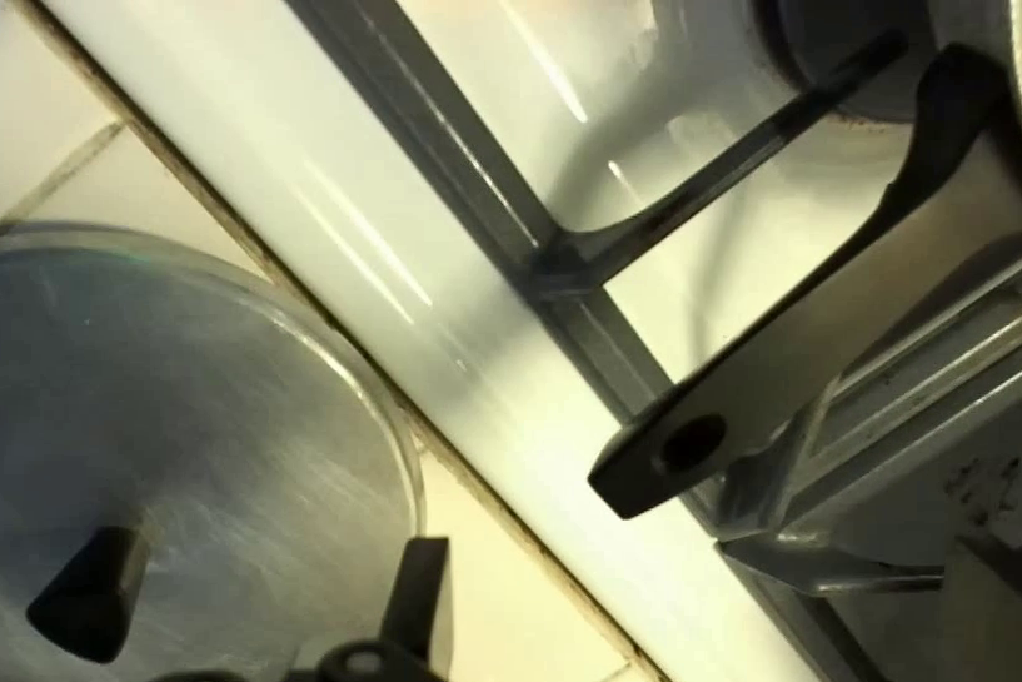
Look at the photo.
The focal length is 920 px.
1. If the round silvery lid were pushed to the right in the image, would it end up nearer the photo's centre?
yes
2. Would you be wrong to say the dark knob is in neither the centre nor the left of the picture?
yes
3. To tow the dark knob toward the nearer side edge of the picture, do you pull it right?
no
